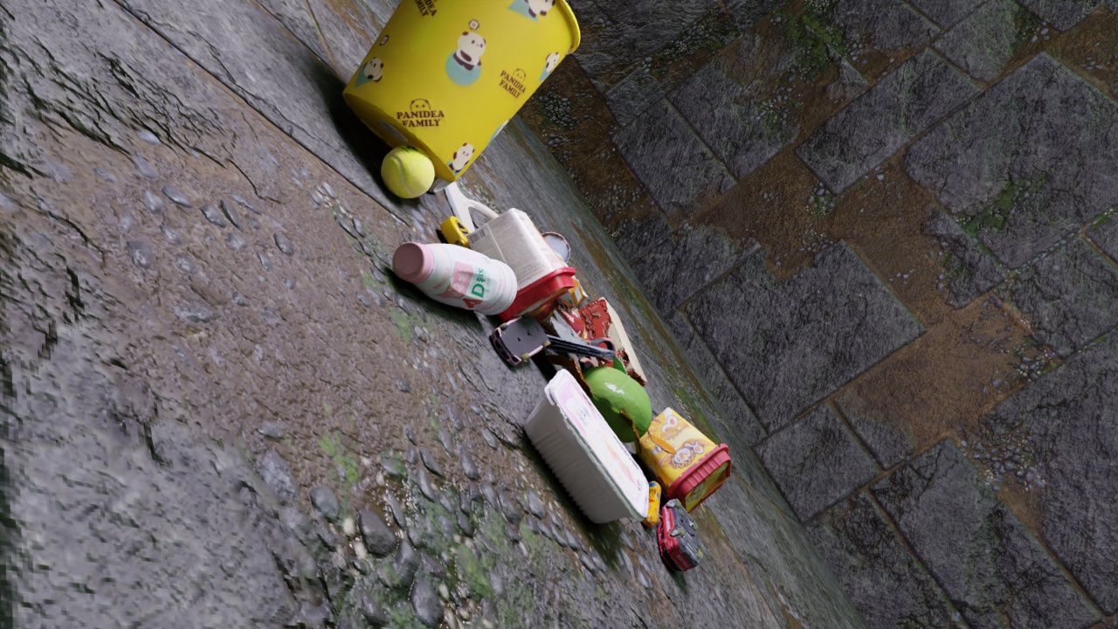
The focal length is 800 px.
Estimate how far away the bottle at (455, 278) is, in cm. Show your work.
Opposite edges: (392, 260), (517, 291)
Actual span ≈ 14.4 cm
Apparent span = √((517 - 392)² + (291 - 260)²) = 129 px
Distance = focal length · actual span / apparent span = 800 · 14.4 / 129 = 89.3 cm
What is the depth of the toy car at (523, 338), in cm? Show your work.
Opposite edges: (497, 353), (540, 324)
Actual span ≈ 6.6 cm
Apparent span = √((540 - 497)² + (353 - 324)²) = 52 px
Distance = focal length · actual span / apparent span = 800 · 6.6 / 52 = 101.5 cm
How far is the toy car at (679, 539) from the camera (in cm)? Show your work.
Opposite edges: (668, 500), (686, 570)
Actual span ≈ 9.5 cm
Apparent span = √((686 - 668)² + (570 - 500)²) = 72 px
Distance = focal length · actual span / apparent span = 800 · 9.5 / 72 = 105.6 cm
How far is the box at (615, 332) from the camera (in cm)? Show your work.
Opposite edges: (599, 296), (644, 386)
Actual span ≈ 17.7 cm
Apparent span = √((644 - 599)² + (386 - 296)²) = 101 px
Distance = focal length · actual span / apparent span = 800 · 17.7 / 101 = 140.2 cm
